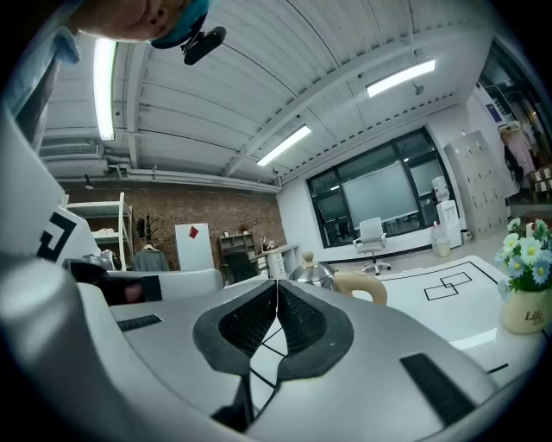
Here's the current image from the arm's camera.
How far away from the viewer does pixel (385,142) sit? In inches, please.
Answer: 93.7 inches
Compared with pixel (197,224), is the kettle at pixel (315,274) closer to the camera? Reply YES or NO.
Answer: YES
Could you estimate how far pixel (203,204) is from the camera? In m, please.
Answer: 2.613 meters
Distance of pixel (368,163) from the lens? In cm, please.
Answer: 275.0 centimeters
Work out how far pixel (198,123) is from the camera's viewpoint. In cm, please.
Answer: 151.3 centimeters
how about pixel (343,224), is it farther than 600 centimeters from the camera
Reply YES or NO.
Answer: NO
